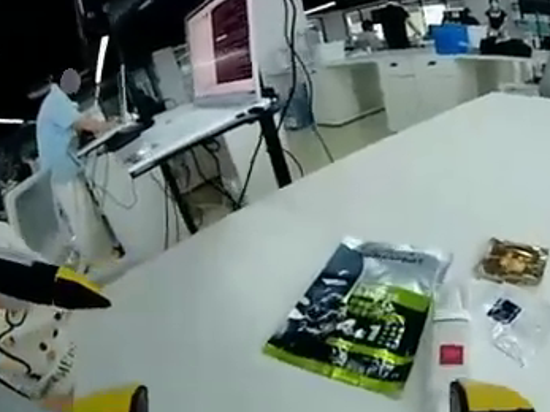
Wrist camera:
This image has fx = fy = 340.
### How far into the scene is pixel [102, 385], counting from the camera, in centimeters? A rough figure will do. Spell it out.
Twenty-six centimetres

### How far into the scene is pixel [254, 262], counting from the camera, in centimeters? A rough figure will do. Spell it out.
Thirty-seven centimetres

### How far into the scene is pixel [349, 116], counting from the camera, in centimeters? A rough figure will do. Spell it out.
Three hundred sixty-nine centimetres

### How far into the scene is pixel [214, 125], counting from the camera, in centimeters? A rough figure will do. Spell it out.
Fifty-three centimetres

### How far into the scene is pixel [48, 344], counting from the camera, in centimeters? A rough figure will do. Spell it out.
Fifty centimetres

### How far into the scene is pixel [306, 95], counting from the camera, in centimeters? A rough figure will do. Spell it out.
Three hundred eighty-seven centimetres

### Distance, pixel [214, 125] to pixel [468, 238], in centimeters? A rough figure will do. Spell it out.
Forty-one centimetres

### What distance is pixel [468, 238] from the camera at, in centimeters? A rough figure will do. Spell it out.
Thirty centimetres

